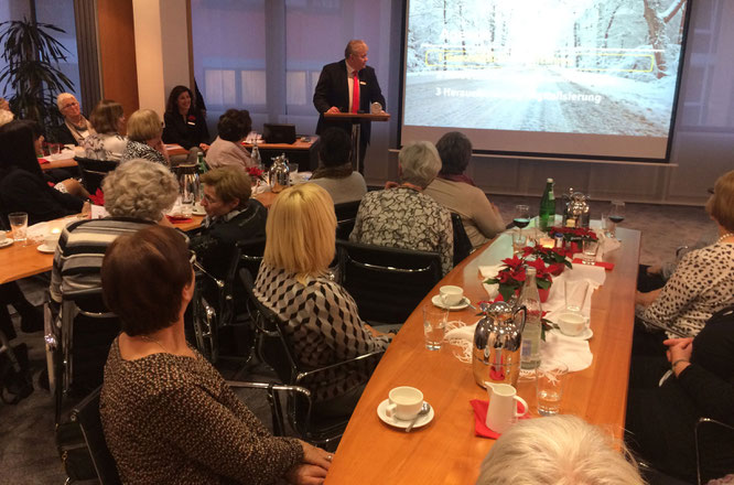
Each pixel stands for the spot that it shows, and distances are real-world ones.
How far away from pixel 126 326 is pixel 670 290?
2061 millimetres

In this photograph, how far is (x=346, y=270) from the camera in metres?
2.92

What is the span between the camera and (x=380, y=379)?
1.81 meters

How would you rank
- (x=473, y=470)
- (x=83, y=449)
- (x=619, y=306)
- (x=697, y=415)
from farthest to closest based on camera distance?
1. (x=619, y=306)
2. (x=697, y=415)
3. (x=83, y=449)
4. (x=473, y=470)

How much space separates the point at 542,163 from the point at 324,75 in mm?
3413

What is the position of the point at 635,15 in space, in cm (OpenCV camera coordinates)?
(321, -271, 739)

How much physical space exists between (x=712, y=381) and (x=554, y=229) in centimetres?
142

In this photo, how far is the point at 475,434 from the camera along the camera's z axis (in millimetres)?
1548

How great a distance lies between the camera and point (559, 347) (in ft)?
6.74

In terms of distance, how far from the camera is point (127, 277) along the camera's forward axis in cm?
148

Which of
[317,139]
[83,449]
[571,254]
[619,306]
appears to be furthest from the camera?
[317,139]

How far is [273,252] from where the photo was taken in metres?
2.16

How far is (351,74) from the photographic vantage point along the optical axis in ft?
21.6

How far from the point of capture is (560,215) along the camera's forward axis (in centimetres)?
398

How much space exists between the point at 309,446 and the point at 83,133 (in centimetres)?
595

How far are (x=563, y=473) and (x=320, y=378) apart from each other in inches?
56.5

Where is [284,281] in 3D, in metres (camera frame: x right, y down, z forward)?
(-0.28, 0.13, 2.13)

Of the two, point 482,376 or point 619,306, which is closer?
point 482,376

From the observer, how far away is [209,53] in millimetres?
8828

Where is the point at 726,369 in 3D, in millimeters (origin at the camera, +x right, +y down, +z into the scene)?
(1139, 403, 1955)

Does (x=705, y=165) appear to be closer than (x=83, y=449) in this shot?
No

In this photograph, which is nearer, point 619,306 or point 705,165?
point 619,306

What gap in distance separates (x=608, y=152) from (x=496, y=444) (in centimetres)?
763
